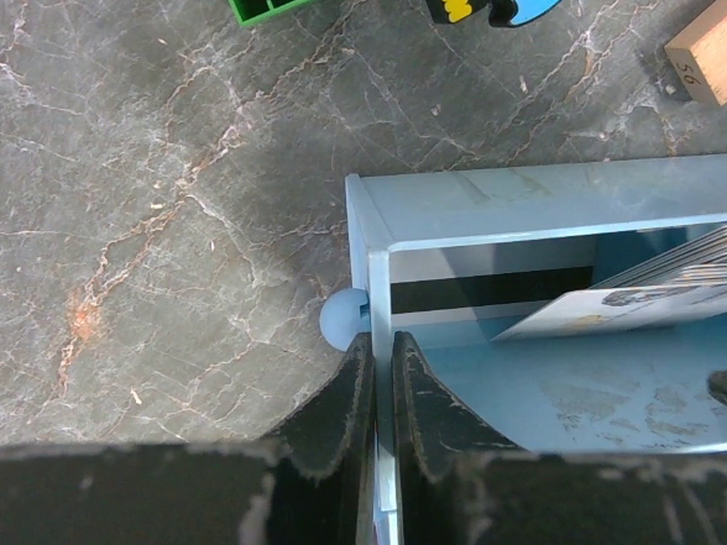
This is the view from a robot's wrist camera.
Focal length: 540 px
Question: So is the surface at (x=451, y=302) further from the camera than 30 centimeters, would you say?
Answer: no

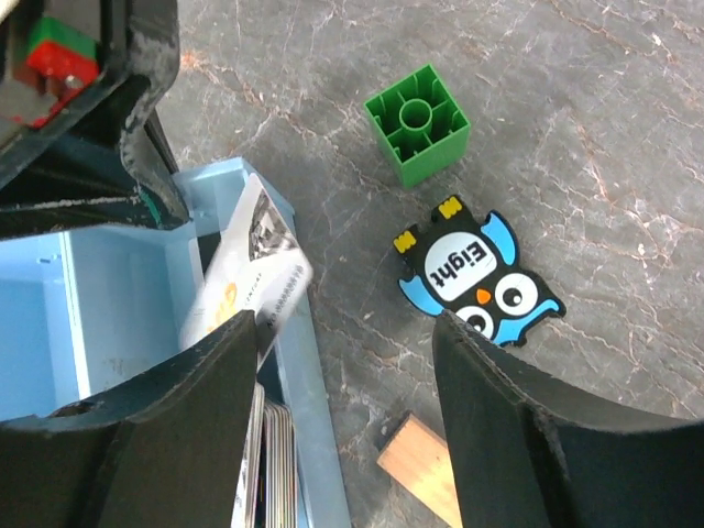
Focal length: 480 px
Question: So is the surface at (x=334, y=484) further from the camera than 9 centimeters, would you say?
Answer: yes

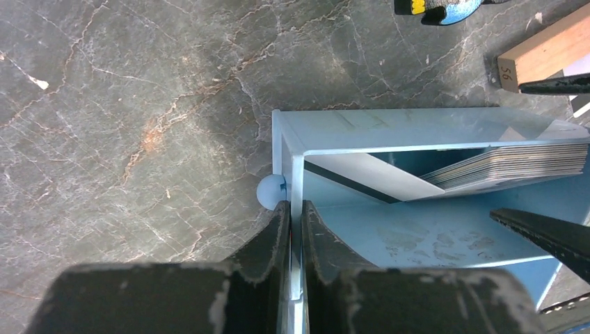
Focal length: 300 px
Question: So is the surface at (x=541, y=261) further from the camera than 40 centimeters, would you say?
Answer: no

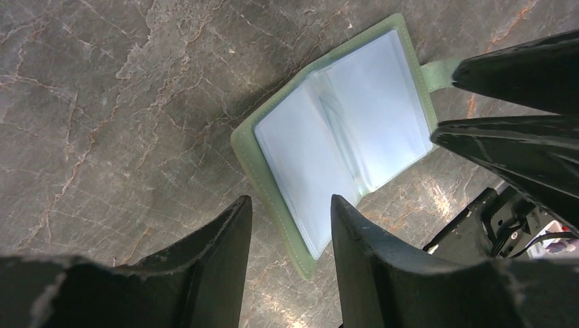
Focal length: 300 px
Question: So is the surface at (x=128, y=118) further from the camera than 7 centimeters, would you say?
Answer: yes

